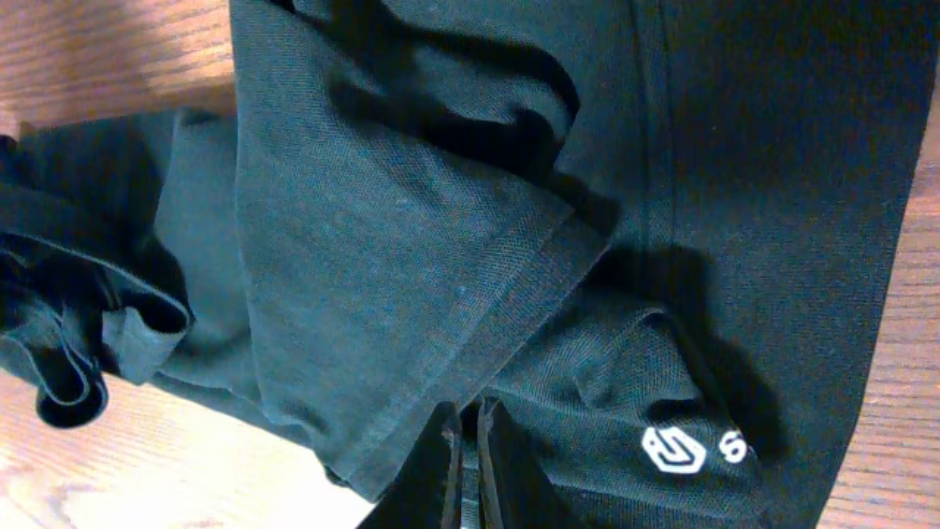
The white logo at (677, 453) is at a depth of 13.9 cm.
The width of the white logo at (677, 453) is 1.7 cm.
